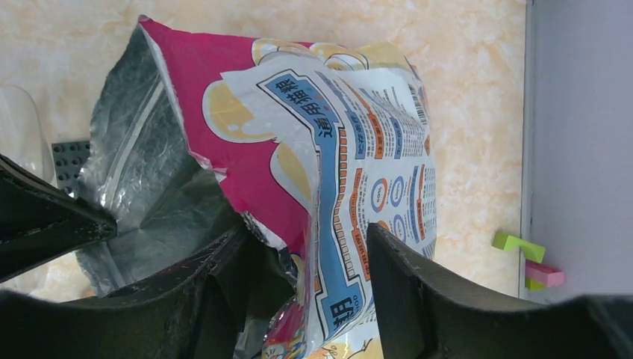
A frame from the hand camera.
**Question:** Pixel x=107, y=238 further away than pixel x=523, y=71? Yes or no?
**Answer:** no

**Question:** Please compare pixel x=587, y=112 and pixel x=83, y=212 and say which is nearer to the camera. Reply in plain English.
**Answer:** Should be pixel x=83, y=212.

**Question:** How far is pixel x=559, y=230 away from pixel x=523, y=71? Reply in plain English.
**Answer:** Somewhere around 0.266 metres.

